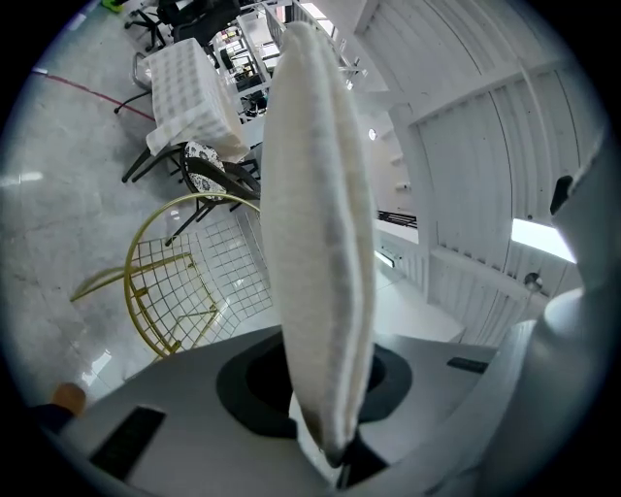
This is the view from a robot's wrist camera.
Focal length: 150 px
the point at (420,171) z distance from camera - 1.61m
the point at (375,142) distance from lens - 5.26m
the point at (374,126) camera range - 4.94m
